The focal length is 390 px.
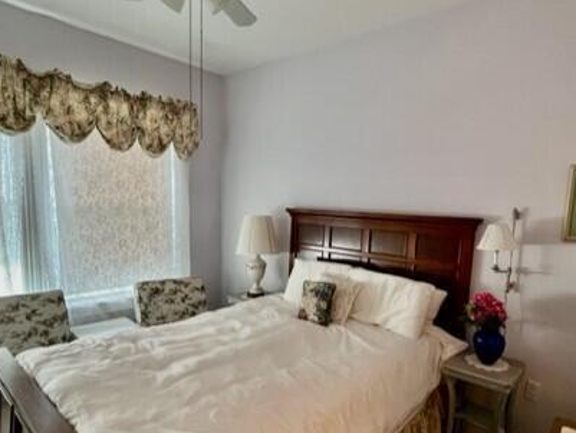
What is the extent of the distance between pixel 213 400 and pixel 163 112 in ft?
9.30

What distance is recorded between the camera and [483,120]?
7.82 feet

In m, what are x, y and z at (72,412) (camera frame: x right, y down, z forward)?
(-0.81, 0.75, 1.49)

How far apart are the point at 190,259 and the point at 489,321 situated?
2.93 meters

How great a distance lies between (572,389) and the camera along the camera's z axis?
1967 millimetres

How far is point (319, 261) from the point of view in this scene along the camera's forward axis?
3.17 m

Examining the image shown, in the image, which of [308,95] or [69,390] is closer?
[69,390]

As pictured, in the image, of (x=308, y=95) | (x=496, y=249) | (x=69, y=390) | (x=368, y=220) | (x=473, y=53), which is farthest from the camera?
(x=308, y=95)

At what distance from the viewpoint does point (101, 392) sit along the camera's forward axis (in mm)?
1606

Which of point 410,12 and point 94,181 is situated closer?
point 410,12

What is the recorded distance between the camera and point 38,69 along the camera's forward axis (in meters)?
3.13

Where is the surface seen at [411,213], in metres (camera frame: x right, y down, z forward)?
(0.90, -0.01, 2.69)

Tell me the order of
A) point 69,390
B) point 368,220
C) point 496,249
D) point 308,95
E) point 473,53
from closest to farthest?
1. point 69,390
2. point 496,249
3. point 473,53
4. point 368,220
5. point 308,95

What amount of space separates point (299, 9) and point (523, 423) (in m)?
3.06

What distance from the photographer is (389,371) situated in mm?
1835

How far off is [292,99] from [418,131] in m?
1.32

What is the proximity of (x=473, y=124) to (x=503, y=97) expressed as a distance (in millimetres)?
222

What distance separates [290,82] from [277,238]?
1.41 metres

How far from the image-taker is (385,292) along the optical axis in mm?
2475

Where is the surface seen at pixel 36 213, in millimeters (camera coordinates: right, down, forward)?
(-1868, -1, 3119)

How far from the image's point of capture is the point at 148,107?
359cm

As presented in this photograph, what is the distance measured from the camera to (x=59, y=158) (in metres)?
3.24

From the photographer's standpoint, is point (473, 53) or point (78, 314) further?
point (78, 314)
